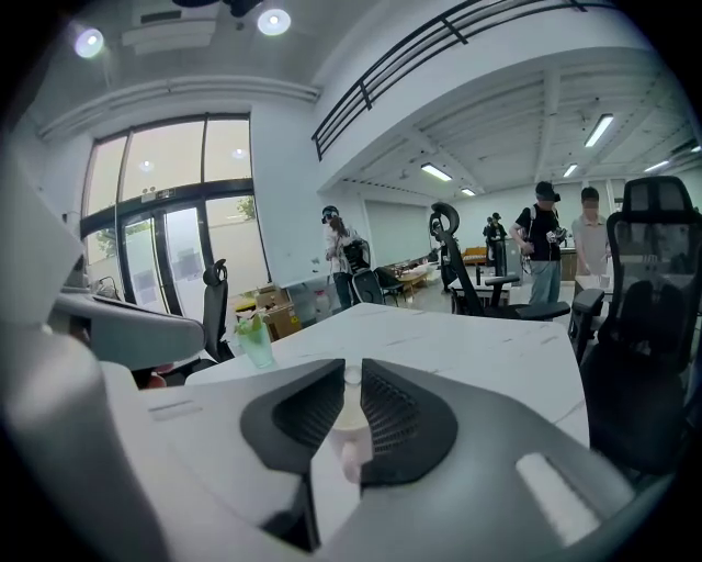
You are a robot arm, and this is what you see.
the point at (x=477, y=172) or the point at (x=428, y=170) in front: The point at (x=428, y=170)
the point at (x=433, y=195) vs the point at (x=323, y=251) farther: The point at (x=433, y=195)
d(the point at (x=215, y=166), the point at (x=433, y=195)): 6.1 m
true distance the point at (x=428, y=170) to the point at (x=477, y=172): 2.1 m
